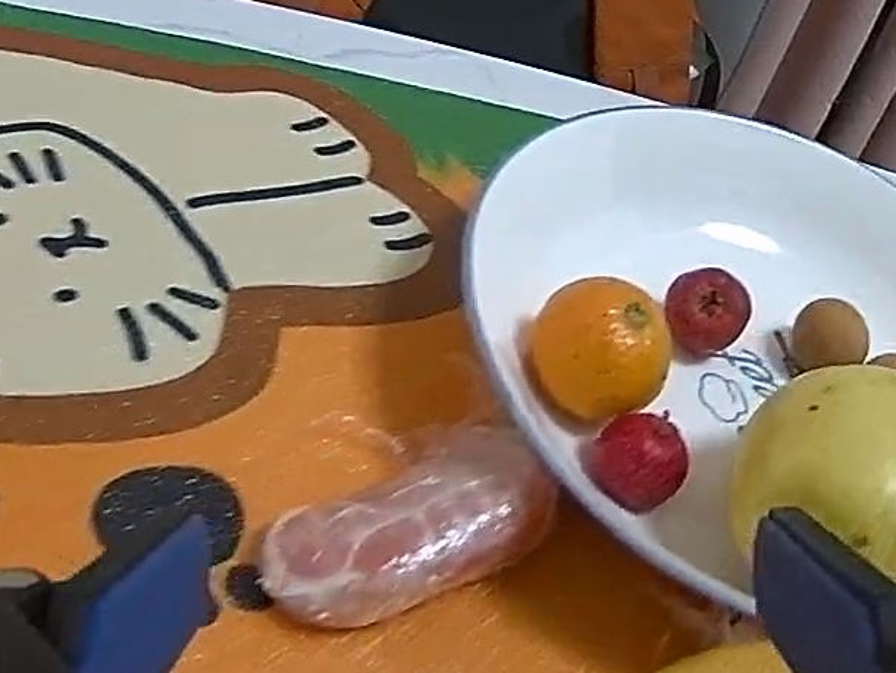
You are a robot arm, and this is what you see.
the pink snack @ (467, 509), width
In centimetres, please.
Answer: Around 2.8 centimetres across.
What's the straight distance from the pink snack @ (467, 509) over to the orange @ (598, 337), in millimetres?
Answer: Roughly 60 millimetres in a straight line.
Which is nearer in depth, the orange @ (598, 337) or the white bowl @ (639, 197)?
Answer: The orange is closer to the camera.
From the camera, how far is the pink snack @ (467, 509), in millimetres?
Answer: Maybe 251 millimetres.
